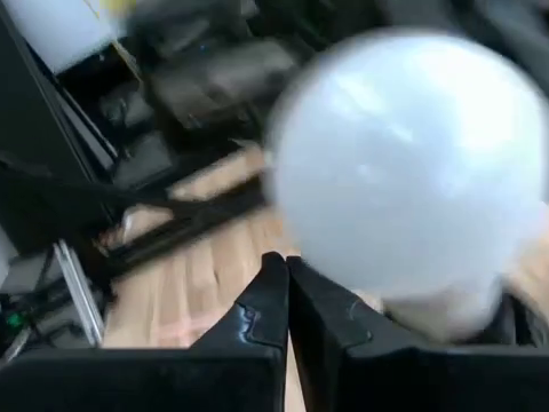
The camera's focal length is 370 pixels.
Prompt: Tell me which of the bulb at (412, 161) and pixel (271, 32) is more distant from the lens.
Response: pixel (271, 32)

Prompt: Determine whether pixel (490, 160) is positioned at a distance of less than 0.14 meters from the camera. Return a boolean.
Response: true

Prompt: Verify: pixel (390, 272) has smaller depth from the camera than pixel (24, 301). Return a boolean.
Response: true

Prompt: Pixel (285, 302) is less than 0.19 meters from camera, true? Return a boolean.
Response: true

